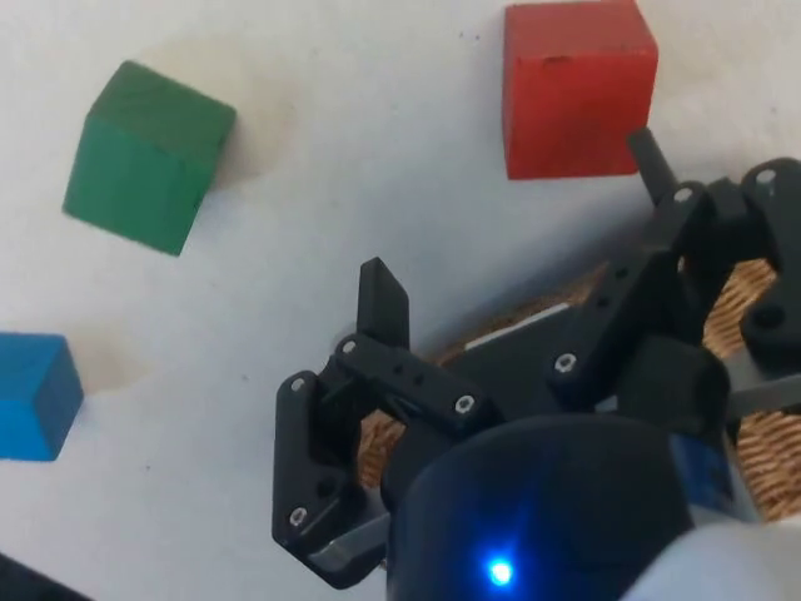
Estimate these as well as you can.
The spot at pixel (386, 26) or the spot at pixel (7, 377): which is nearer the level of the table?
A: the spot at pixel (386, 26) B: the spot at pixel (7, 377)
A
